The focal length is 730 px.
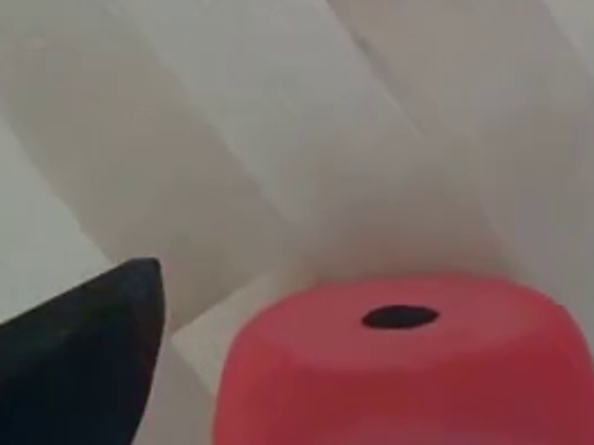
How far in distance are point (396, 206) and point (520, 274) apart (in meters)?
0.040

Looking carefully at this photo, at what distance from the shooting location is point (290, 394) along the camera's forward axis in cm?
13.2

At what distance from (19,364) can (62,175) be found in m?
0.143

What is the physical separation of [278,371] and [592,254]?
10.7 cm

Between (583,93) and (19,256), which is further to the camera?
(19,256)

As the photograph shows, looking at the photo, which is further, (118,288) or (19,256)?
(19,256)

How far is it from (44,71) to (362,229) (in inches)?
3.86

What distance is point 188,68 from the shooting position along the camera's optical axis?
0.202 metres

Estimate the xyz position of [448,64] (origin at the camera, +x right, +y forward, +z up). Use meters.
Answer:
(0.041, 0.193, 0.043)

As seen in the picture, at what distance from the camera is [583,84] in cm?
19.0

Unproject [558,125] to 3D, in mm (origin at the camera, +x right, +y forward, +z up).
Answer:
(71, 193, 26)

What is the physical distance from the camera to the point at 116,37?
20.2 centimetres

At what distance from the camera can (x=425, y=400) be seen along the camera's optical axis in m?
0.128

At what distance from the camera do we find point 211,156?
0.205m

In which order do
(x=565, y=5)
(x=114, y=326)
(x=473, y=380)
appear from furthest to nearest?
(x=565, y=5)
(x=473, y=380)
(x=114, y=326)

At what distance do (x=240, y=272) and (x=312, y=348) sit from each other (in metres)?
0.075

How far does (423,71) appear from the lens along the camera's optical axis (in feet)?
0.637

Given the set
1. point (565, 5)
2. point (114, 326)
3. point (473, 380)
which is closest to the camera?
point (114, 326)

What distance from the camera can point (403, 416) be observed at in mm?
128

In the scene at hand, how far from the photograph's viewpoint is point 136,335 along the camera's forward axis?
0.334 feet

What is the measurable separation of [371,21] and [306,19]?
0.058ft

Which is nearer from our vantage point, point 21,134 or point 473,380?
point 473,380

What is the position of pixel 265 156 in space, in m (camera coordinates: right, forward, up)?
(-0.008, 0.204, 0.018)
